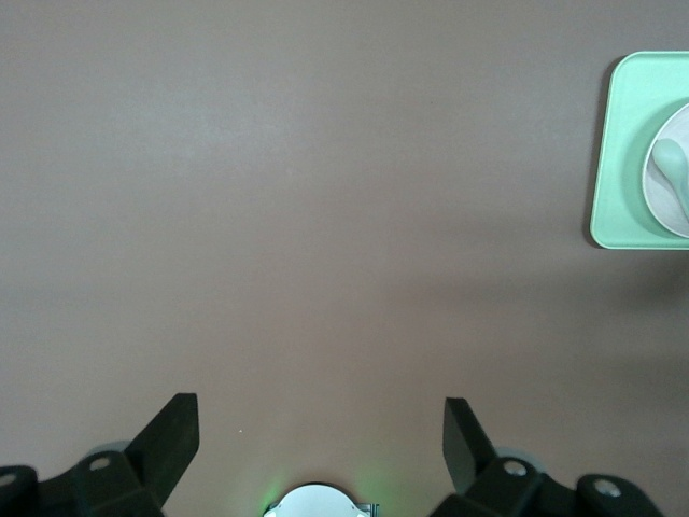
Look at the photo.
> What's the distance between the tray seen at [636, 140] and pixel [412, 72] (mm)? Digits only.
327
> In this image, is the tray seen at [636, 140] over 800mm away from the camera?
No
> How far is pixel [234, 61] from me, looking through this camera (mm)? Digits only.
572
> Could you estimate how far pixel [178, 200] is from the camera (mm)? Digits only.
618
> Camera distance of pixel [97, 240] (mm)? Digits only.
634
